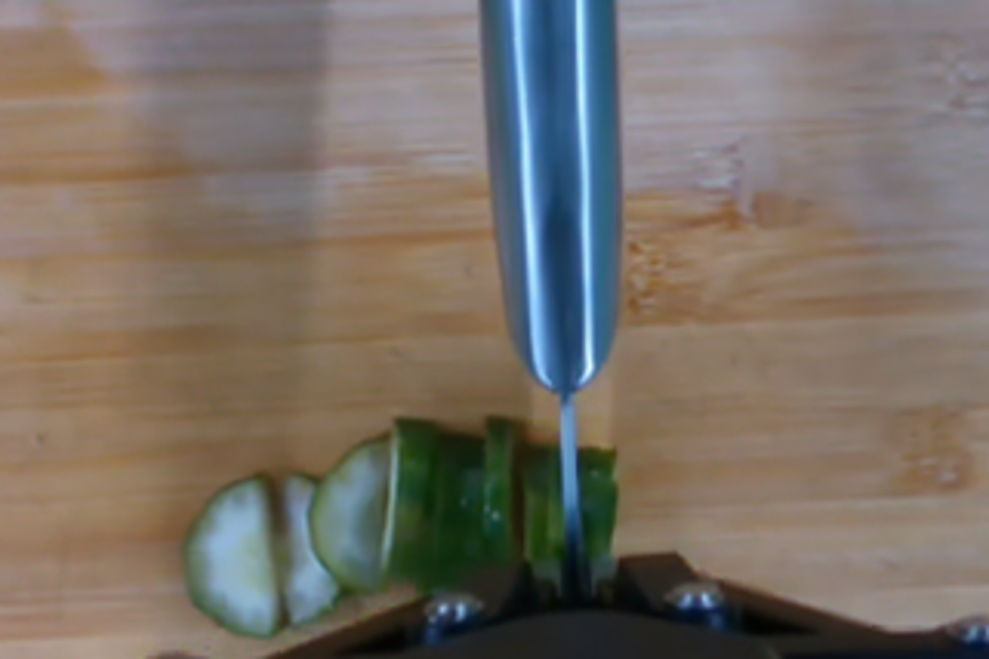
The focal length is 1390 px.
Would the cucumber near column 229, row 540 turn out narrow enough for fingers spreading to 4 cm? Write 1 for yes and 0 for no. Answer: 1
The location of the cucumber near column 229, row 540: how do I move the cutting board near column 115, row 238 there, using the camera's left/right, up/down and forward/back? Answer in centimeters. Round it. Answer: right by 3 cm; down by 6 cm; back by 0 cm
